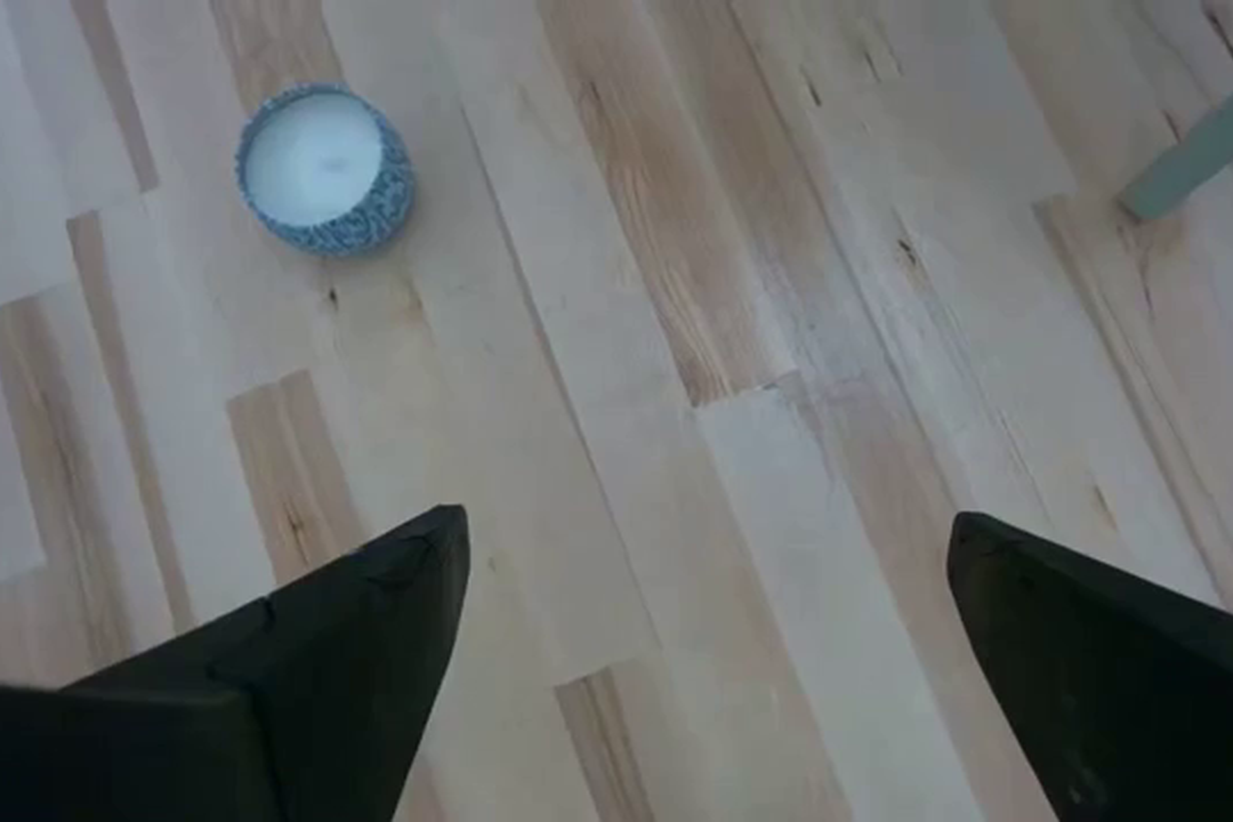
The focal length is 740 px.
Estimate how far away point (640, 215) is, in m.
0.303
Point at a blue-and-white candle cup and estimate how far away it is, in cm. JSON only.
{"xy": [325, 172], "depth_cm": 28.0}
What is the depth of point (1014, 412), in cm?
28.4
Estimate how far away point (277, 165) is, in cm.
28.1
